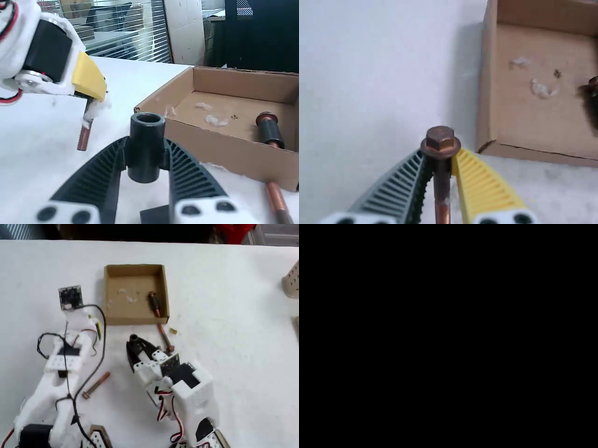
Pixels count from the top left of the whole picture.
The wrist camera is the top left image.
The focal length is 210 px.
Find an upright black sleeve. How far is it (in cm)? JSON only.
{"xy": [147, 145], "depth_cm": 11.6}
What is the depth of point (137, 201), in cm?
17.6
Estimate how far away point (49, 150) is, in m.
0.256
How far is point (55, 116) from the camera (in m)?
0.333
